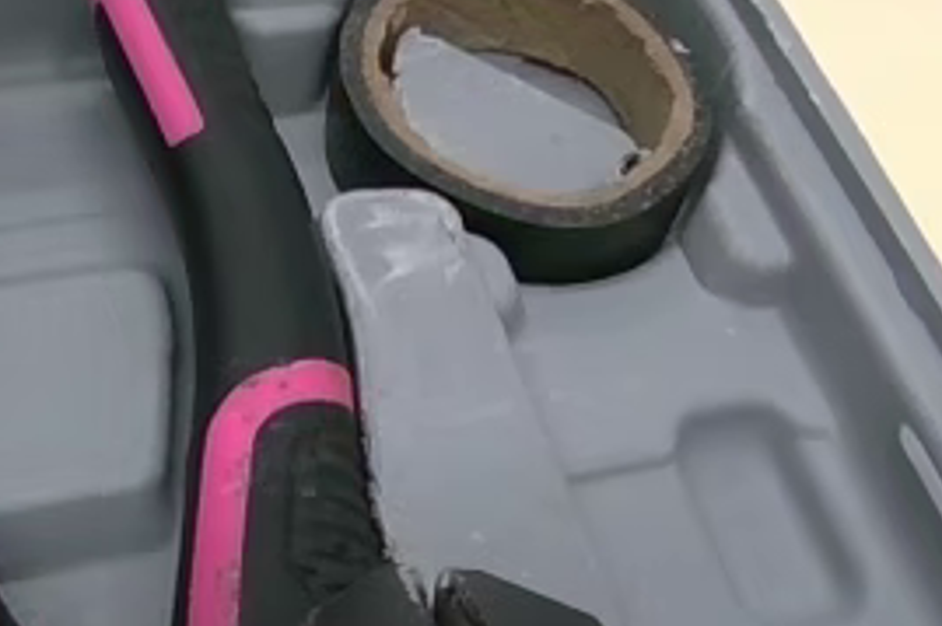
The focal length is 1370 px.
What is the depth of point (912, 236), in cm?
13.3
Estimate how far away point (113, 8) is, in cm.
14.0
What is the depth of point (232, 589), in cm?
10.7
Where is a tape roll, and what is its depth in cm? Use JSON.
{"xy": [530, 8], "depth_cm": 15.6}
